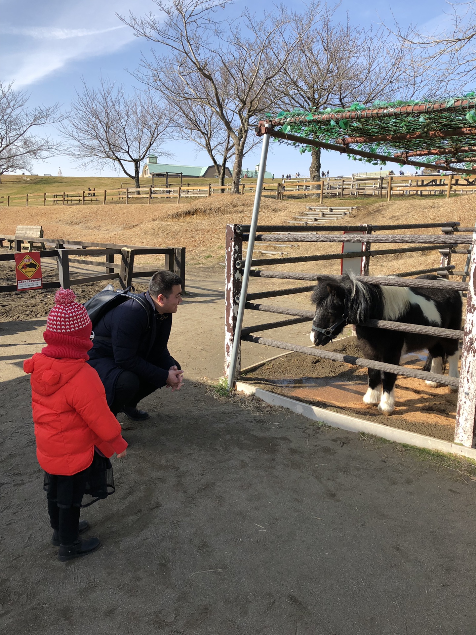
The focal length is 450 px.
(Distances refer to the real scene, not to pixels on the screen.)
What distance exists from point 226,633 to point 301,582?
46cm

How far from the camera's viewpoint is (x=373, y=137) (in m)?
4.68

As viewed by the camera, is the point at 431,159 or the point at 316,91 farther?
the point at 316,91

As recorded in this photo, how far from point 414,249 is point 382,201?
60.6 feet

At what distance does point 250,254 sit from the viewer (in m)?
4.34

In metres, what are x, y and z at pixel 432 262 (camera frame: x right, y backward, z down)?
(5.35, -12.35, -1.51)

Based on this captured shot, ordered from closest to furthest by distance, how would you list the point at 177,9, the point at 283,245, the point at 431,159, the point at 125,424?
the point at 125,424
the point at 431,159
the point at 283,245
the point at 177,9

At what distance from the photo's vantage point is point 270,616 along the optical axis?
195 cm

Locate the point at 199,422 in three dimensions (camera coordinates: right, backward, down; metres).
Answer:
(-0.33, -3.90, 0.91)

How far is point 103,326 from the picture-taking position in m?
3.37

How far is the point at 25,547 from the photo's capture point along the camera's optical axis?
237 cm

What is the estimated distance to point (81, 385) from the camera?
2178 millimetres

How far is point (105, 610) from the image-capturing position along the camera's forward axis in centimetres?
197

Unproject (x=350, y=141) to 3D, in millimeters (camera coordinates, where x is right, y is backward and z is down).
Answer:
(1205, -4797, -1881)

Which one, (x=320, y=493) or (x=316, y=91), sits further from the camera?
(x=316, y=91)

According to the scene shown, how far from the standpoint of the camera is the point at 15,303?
28.0 ft

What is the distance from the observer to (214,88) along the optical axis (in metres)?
24.5

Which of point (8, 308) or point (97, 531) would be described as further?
point (8, 308)

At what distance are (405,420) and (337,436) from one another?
830 millimetres

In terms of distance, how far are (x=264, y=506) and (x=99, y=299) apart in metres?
1.91

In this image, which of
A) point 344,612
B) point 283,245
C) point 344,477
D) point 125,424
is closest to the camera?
point 344,612

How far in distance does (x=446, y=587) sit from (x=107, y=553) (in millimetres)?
1682

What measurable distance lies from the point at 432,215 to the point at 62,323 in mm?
17447
